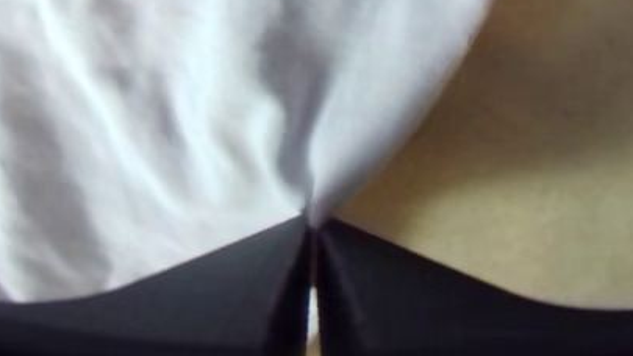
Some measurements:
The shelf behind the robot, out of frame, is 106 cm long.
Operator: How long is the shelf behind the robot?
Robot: The shelf is 106 cm long.
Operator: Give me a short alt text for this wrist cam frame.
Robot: Black gripper fingers pinching white fabric
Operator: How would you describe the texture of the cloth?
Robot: Wrinkled, with soft folds
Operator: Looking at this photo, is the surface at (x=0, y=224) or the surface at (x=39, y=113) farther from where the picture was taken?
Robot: the surface at (x=0, y=224)
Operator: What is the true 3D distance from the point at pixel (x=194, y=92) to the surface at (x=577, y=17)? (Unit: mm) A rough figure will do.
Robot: ~80 mm
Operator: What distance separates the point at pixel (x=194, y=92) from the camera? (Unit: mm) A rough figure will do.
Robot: ~111 mm
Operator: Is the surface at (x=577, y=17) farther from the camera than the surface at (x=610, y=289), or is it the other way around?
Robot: the surface at (x=610, y=289)
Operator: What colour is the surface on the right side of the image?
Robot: It's a tan or yellowish-brown colour.
